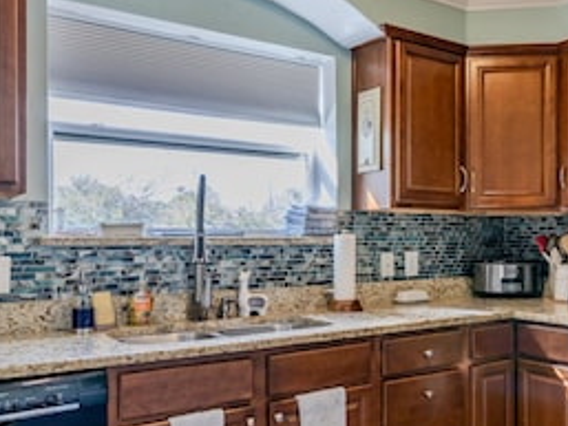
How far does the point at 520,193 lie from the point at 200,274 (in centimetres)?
160

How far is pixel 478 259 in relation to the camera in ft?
11.3

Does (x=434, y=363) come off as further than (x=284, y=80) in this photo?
No

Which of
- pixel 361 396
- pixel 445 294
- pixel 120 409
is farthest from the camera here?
pixel 445 294

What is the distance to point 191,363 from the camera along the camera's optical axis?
1974 millimetres

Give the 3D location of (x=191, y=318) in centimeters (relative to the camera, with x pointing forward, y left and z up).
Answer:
(258, 36, -44)

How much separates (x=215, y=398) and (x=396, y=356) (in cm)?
75

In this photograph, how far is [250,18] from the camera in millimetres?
2919

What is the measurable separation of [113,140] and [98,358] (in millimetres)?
1087

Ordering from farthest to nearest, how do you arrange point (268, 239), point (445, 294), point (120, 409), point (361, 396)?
point (445, 294) > point (268, 239) > point (361, 396) > point (120, 409)

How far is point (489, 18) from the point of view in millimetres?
3179

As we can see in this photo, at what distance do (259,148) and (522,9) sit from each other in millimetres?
1549

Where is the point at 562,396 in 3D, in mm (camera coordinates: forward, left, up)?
(2411, -1176, -772)

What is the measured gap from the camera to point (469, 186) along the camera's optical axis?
3.05 meters

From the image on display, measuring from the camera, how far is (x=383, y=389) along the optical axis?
7.66ft

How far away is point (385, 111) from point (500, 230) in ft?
3.77

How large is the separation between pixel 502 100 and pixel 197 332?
1867mm

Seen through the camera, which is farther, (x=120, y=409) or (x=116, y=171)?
(x=116, y=171)

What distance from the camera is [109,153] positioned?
8.67 ft

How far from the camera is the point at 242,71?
2.95 meters

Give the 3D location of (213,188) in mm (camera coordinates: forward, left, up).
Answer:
(2866, 293, 101)

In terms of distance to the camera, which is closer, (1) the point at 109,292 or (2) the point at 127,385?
(2) the point at 127,385

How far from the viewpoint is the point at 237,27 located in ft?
9.46
